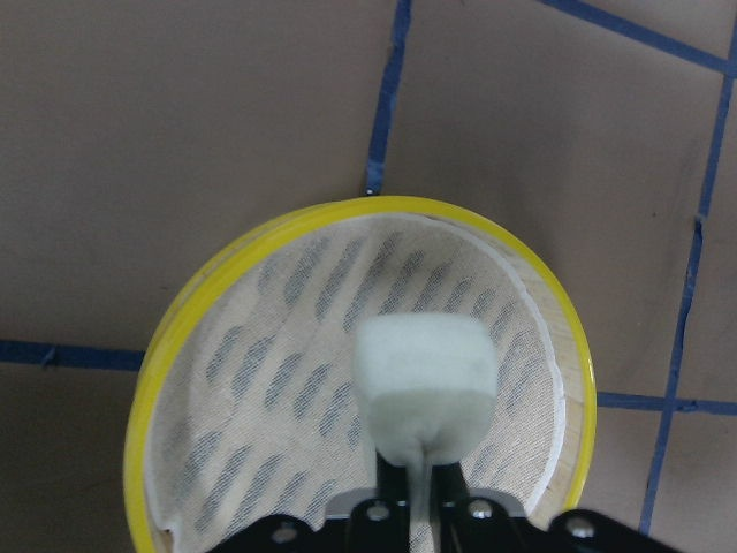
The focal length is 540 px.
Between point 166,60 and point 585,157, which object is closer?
point 166,60

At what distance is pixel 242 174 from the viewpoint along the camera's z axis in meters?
0.268

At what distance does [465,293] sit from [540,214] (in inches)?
3.61

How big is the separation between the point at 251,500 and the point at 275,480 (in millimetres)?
14

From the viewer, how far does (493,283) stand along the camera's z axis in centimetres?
27.0

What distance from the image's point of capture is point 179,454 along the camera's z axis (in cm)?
23.1

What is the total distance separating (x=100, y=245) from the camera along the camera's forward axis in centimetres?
25.3

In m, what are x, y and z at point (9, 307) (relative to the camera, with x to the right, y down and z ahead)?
(-0.167, 0.014, 0.244)

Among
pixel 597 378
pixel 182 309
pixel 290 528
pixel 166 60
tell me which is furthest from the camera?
pixel 597 378

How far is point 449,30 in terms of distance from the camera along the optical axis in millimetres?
291

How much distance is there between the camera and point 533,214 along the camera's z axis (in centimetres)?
32.5

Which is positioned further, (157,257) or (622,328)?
(622,328)

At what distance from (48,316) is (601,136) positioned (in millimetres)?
320

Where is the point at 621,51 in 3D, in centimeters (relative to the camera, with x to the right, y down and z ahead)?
(14.9, -13.7, 32.9)

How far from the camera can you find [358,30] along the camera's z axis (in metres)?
0.276

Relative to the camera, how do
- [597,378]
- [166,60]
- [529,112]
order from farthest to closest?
[597,378], [529,112], [166,60]

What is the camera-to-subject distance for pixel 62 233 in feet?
0.810

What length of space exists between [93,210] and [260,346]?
0.330 ft

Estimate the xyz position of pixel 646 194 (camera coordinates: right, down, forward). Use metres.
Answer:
(0.175, -0.053, 0.351)

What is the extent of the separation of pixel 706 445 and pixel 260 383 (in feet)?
1.154

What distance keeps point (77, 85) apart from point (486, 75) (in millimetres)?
206

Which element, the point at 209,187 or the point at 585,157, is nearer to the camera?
the point at 209,187

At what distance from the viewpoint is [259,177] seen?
27.1 cm
